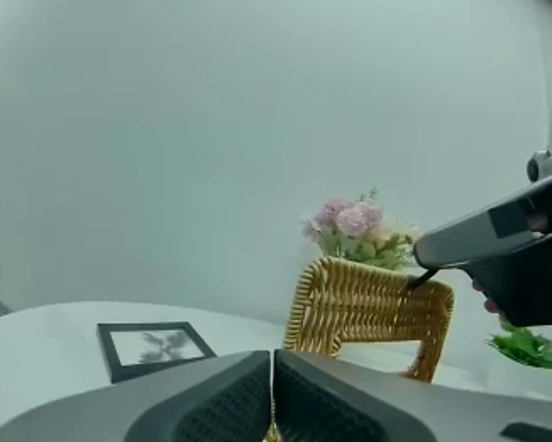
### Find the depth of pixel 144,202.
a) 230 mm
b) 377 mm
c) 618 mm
c) 618 mm

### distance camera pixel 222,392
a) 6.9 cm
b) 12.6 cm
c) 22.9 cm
a) 6.9 cm

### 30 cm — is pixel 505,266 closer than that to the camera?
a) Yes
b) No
a) Yes

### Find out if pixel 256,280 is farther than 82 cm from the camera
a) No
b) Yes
a) No

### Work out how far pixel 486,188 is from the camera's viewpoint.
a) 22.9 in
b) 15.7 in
a) 22.9 in

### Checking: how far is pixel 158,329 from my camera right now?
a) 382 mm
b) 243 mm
a) 382 mm

